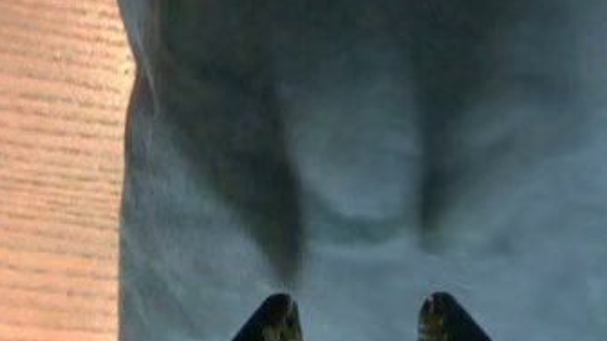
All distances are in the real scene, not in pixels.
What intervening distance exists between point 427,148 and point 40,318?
0.408 feet

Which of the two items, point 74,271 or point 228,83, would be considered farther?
point 74,271

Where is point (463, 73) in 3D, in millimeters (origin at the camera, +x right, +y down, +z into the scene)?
(36, -22, 127)

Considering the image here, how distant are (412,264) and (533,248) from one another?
0.106 feet

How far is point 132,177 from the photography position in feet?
0.507

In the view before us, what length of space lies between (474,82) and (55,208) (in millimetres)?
113

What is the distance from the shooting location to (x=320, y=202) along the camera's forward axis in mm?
142

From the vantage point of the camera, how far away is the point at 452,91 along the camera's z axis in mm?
129

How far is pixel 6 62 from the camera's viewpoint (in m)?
0.141

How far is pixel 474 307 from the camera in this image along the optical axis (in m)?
0.160

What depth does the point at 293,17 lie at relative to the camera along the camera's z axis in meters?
0.121

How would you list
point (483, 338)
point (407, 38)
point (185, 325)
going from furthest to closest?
point (185, 325), point (407, 38), point (483, 338)

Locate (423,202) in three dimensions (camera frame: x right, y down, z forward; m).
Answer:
(0.030, 0.008, 0.143)

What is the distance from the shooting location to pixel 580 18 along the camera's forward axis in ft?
0.390

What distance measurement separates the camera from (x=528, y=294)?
0.158 meters

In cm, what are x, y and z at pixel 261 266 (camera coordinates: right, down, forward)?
(-1.0, 2.3, 15.0)

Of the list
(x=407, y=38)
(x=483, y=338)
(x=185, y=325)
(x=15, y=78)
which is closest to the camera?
(x=483, y=338)

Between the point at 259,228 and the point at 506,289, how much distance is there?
6.9 cm

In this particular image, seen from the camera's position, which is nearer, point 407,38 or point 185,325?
point 407,38

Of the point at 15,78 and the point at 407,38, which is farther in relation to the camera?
the point at 15,78

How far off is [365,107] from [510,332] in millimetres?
81

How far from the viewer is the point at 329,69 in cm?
12.7

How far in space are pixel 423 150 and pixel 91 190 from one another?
86 millimetres
